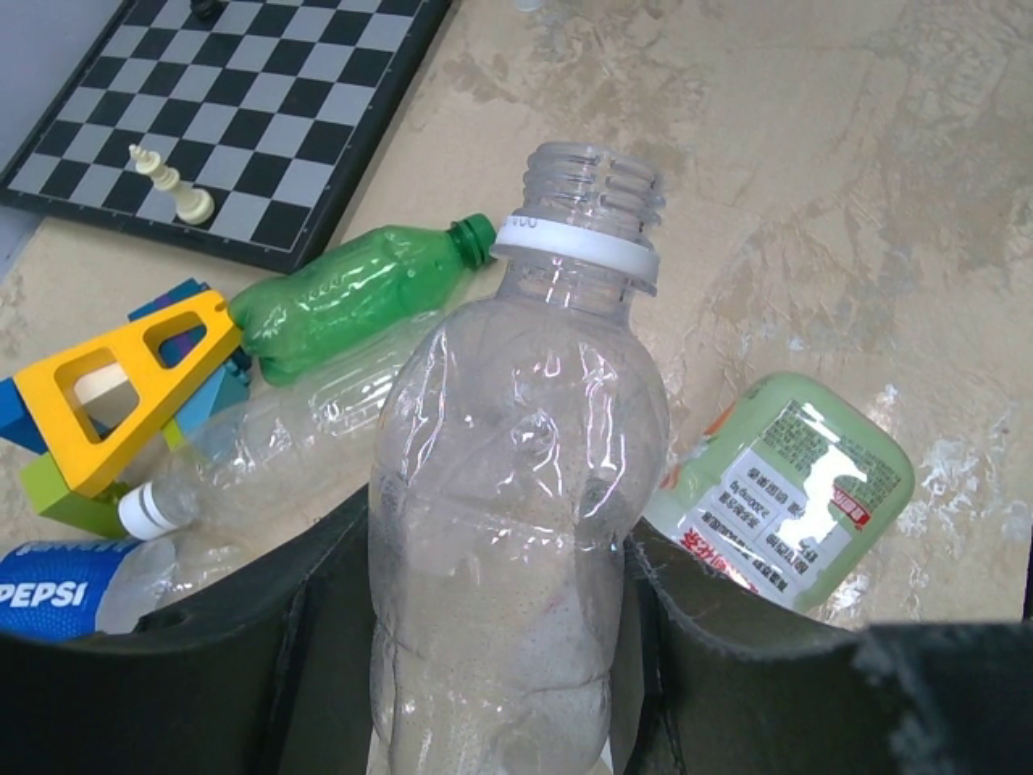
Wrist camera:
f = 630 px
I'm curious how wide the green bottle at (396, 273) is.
Something like 2.1 inches.
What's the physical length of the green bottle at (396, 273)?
Maybe 6.2 inches.
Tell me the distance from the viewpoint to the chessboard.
The chessboard sits about 18.5 inches away.
